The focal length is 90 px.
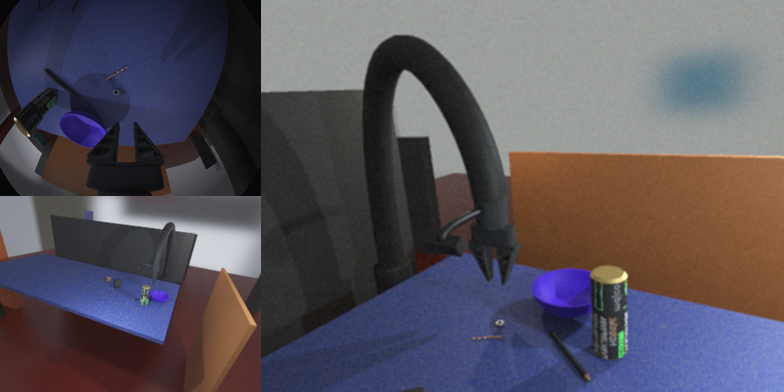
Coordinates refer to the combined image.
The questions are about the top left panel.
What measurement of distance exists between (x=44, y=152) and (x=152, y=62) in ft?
8.494

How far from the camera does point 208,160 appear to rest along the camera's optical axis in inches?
48.11

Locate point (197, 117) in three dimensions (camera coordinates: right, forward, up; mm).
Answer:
(245, 268, -72)

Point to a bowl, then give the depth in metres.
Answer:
(82,128), 0.252 metres

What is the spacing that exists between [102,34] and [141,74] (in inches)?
4.46

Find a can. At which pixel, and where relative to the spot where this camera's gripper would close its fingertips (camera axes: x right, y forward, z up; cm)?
(35, 112), offset (-19.1, -4.7, 2.0)

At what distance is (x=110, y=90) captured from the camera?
0.197m

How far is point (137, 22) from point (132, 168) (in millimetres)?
222

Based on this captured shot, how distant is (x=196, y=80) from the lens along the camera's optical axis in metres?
0.195

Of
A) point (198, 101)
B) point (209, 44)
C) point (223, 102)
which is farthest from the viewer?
point (223, 102)

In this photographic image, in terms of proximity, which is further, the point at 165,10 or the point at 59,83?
the point at 59,83

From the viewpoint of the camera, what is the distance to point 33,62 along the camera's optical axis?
13.7 centimetres

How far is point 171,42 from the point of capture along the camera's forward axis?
0.150 meters

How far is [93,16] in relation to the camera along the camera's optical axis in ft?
0.375

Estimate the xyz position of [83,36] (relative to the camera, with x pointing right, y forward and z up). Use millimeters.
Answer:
(-92, 134, 120)

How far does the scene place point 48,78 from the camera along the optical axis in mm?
167

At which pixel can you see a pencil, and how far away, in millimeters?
(60, 83), 171 millimeters

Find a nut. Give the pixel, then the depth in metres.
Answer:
(116, 93), 0.198 metres

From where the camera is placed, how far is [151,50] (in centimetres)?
15.8

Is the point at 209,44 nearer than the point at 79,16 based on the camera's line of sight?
No

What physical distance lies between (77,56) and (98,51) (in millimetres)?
48
